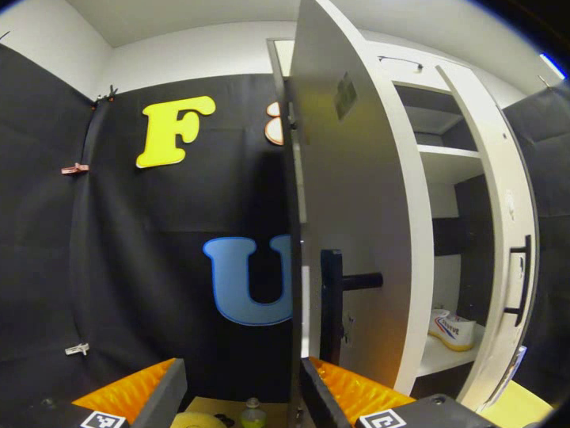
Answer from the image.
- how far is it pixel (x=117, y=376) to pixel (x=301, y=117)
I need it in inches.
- Approx. 39.4 inches.
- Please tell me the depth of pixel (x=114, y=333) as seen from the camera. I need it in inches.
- Approx. 23.7 inches.
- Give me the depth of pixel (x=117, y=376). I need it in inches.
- Approx. 21.7 inches.
